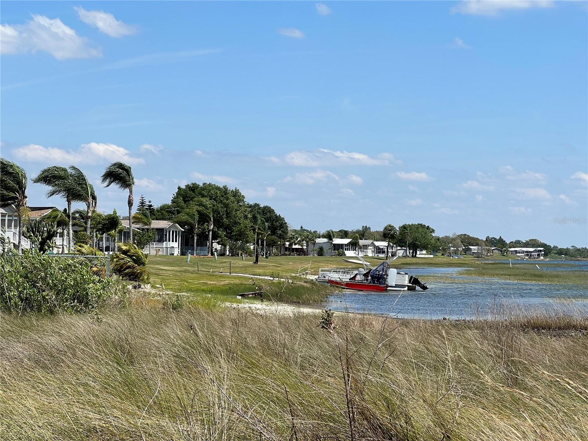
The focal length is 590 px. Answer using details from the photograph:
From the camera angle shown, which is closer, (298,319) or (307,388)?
(307,388)

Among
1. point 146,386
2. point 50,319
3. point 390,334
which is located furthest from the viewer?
point 50,319

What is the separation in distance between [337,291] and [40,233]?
84.0 feet

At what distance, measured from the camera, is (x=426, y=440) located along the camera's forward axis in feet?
13.9

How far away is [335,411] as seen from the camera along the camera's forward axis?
15.6 feet

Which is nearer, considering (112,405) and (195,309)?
(112,405)

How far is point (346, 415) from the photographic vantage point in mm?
4621

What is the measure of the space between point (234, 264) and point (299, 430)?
58.7 meters

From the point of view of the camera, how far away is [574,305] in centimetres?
2600

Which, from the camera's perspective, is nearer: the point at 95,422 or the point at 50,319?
the point at 95,422

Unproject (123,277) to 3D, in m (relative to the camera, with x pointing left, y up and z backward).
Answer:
(6.76, -2.25, -23.31)

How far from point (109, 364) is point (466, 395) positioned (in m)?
4.05

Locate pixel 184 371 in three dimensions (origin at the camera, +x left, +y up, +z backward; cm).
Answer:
(117, -162, -630)

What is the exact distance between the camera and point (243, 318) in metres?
11.1

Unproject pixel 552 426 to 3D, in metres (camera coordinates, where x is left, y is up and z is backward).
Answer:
(-1.97, -1.57, -4.48)

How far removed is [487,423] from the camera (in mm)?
4320

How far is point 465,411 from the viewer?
4504mm

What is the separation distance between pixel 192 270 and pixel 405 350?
38.6 m

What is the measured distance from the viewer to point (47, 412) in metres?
5.30

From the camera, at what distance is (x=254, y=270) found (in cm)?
5184

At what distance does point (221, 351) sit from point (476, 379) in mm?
2876

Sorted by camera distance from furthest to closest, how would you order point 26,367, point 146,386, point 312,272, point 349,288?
point 312,272, point 349,288, point 26,367, point 146,386

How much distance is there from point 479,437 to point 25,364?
5476mm
